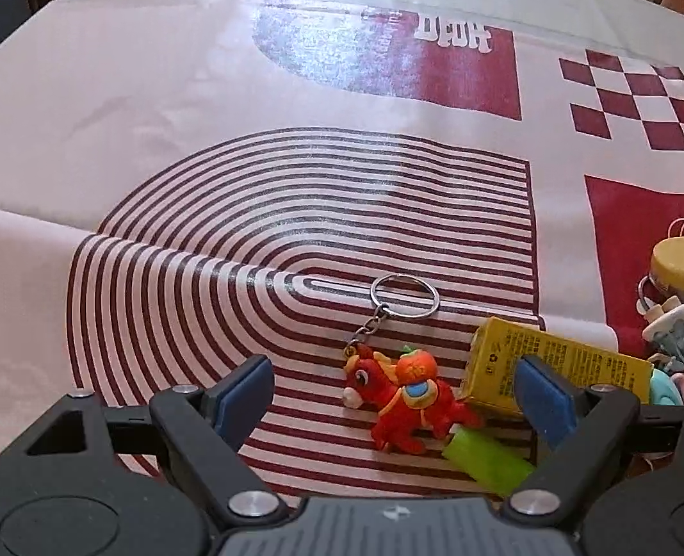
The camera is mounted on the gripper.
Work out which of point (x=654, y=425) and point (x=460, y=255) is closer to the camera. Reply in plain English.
Between point (x=460, y=255) and point (x=654, y=425), the nearer to the camera turns out to be point (x=654, y=425).

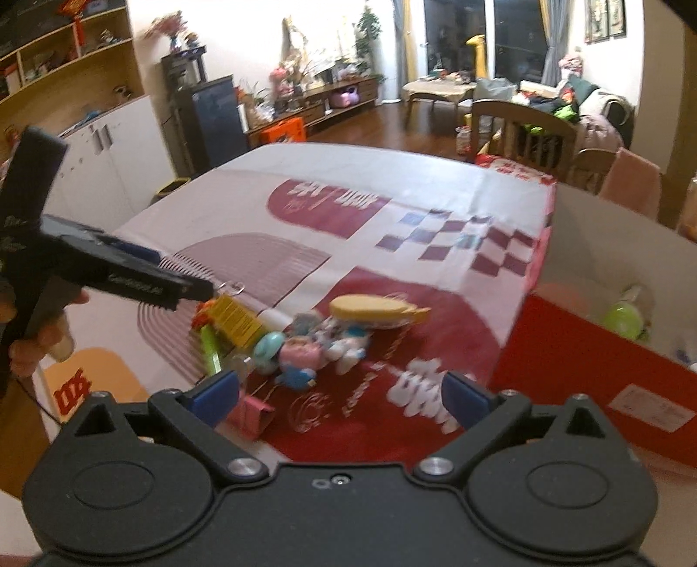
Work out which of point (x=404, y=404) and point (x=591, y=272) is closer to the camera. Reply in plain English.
Between point (x=591, y=272) and point (x=404, y=404), the nearer to the camera turns out to be point (x=404, y=404).

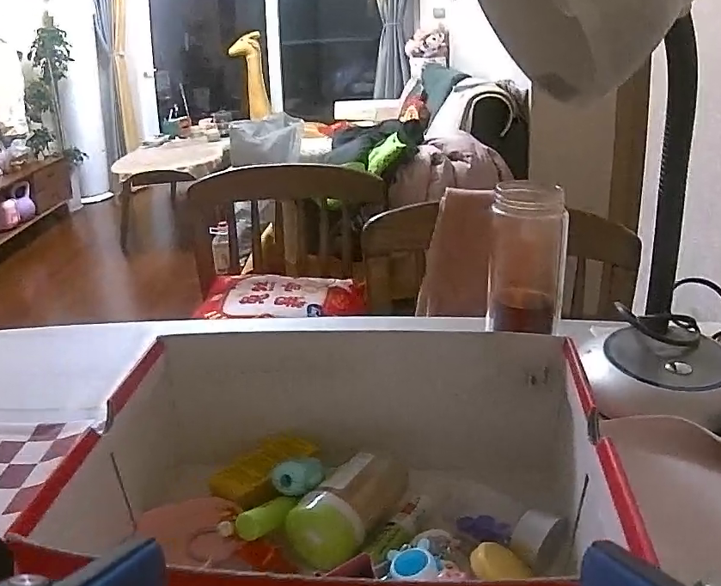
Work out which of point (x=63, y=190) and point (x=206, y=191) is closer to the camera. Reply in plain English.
Between point (x=206, y=191) and point (x=63, y=190), the nearer to the camera turns out to be point (x=206, y=191).

